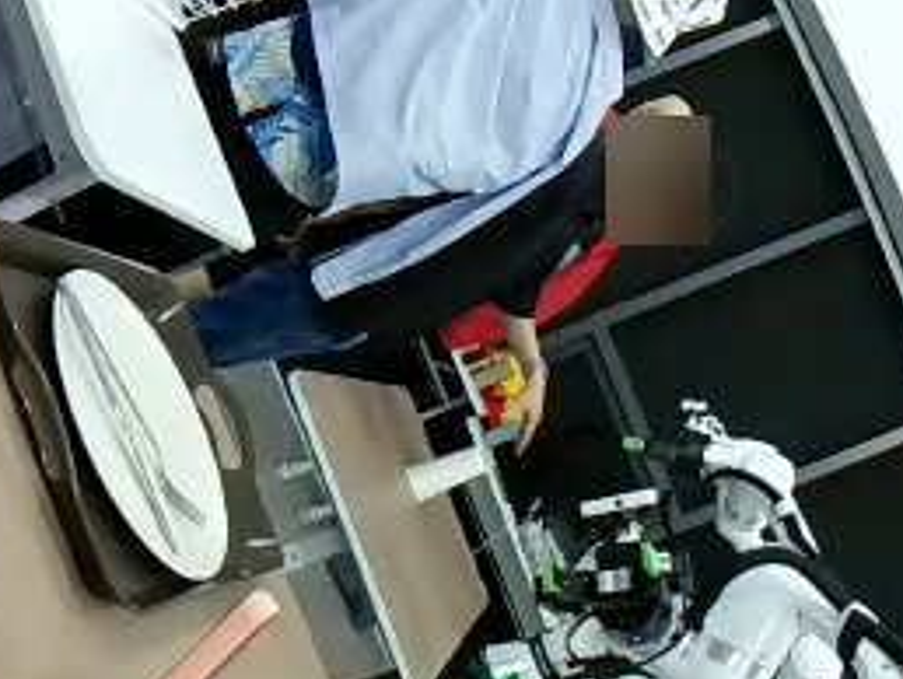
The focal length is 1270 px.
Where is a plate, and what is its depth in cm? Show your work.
Position in the image: (89, 299)
Endpoints: (67, 279), (214, 573)
Apparent size = √((214 - 67)² + (573 - 279)²) = 329 px
Real size ≈ 24.9 cm
Depth = focal length · real size / apparent size = 1270 · 24.9 / 329 = 96.1 cm
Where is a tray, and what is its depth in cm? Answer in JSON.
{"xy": [19, 267], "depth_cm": 87.8}
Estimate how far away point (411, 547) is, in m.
2.386
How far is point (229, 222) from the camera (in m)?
1.632
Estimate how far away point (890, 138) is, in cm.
388.2
